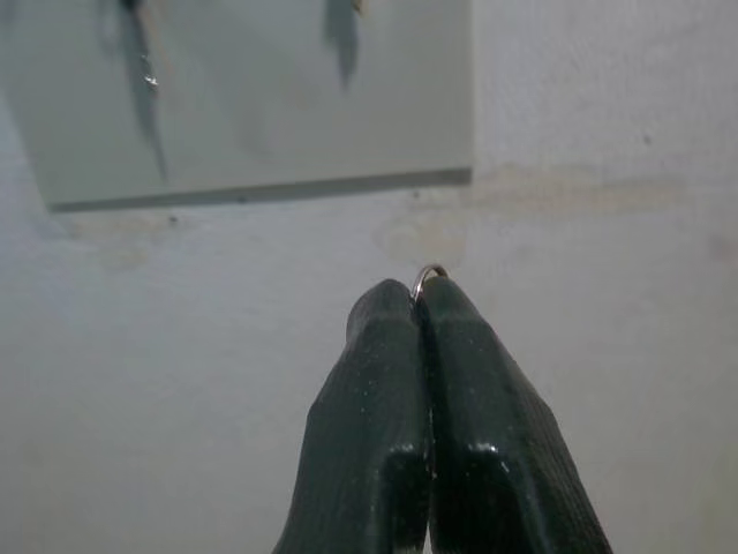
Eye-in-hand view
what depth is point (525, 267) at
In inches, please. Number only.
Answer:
9.5
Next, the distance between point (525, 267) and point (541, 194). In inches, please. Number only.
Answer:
1.5
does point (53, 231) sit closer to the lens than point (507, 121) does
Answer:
no
